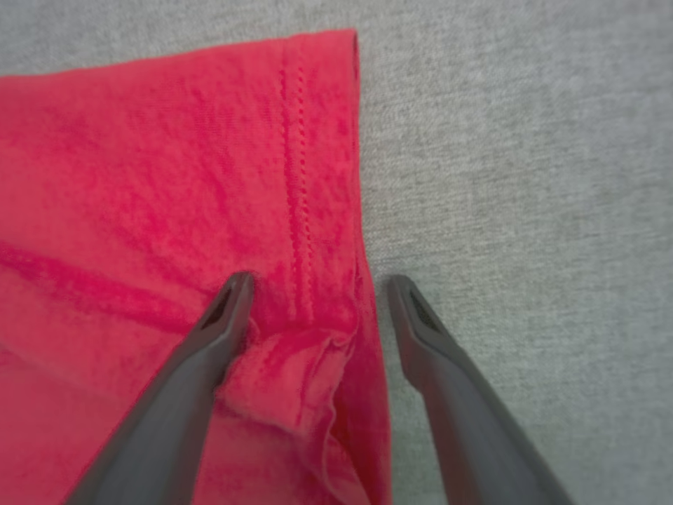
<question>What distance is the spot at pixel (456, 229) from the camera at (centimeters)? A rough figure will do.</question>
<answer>around 10 cm</answer>
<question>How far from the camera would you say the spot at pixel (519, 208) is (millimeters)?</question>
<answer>around 94 mm</answer>
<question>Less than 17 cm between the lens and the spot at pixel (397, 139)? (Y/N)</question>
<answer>Y</answer>
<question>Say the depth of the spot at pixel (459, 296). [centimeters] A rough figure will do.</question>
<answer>around 10 cm</answer>
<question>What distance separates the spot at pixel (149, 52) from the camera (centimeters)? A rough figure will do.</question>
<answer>around 10 cm</answer>
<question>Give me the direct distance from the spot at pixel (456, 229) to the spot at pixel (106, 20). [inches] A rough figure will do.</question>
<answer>around 5 in</answer>
